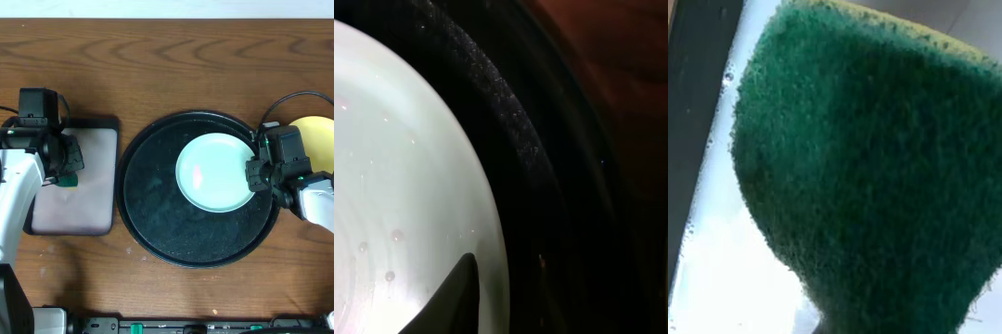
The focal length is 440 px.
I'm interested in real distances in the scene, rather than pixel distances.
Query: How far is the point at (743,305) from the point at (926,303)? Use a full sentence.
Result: The distance from the point at (743,305) to the point at (926,303) is 151 millimetres.
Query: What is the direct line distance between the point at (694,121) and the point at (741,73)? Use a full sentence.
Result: The point at (694,121) and the point at (741,73) sit about 27 millimetres from each other.
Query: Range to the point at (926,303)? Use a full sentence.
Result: From the viewpoint of this photo, the point at (926,303) is 63 millimetres away.
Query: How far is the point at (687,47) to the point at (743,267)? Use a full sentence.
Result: Taking depth into account, the point at (687,47) and the point at (743,267) are 95 millimetres apart.
